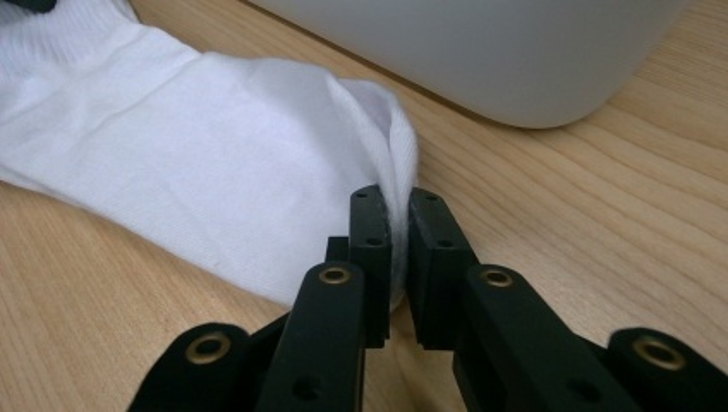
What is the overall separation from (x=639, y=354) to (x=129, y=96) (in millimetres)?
183

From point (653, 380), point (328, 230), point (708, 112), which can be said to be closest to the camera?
point (653, 380)

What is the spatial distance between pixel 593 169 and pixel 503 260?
0.149 ft

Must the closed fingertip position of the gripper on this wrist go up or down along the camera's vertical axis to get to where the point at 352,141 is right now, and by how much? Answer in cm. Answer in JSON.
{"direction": "up", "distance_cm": 2.7}

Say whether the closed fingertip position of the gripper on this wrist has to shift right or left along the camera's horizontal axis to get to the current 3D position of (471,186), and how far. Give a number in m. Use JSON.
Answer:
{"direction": "right", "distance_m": 0.027}

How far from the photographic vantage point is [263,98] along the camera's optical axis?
0.139 m

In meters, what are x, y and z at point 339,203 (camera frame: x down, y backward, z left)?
(-0.001, -0.109, 0.007)

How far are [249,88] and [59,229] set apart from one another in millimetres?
87

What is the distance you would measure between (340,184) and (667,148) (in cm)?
10.8

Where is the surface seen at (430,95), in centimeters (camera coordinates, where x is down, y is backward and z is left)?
(-4.4, -14.8, -2.6)

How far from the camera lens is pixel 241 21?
0.623 ft

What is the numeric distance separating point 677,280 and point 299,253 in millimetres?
104

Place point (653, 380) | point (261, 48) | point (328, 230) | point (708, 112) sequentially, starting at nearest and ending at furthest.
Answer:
point (653, 380), point (328, 230), point (708, 112), point (261, 48)

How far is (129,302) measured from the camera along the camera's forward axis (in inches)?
4.68

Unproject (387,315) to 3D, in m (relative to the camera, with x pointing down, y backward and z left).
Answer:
(0.023, -0.078, -0.005)

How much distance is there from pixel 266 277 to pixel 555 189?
0.093m

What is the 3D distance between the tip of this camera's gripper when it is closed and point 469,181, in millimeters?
34

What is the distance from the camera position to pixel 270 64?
14.7 centimetres

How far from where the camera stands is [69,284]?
0.410 feet

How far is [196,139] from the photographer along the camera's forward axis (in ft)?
0.434

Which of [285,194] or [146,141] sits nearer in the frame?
[285,194]

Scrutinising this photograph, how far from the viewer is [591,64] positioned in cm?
10.2

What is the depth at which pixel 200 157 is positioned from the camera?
127mm

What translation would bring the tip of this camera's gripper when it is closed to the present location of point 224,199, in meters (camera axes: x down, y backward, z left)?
(-0.008, -0.002, 0.051)

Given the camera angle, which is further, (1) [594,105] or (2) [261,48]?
(2) [261,48]

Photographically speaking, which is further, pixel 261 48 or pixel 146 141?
pixel 261 48

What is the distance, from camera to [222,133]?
5.24 inches
